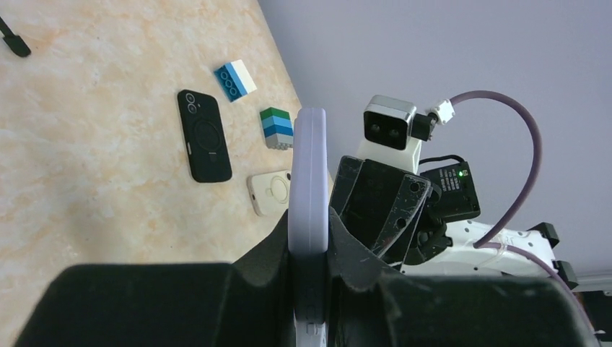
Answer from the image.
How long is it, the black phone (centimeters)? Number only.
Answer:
15.1
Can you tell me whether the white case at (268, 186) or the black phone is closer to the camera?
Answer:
black phone
